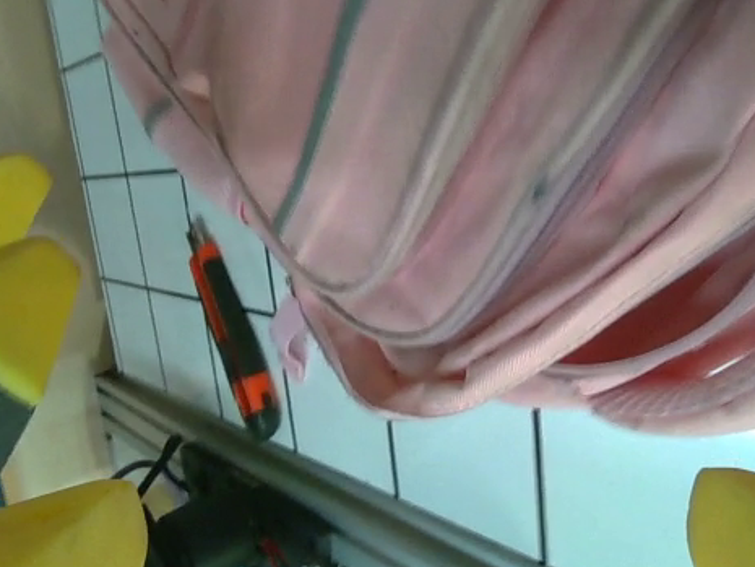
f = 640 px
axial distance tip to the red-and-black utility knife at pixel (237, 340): 30.9 centimeters.
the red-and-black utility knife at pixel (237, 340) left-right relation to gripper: Left.
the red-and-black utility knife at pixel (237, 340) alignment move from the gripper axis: Left 11.4 centimeters / down 16.7 centimeters.
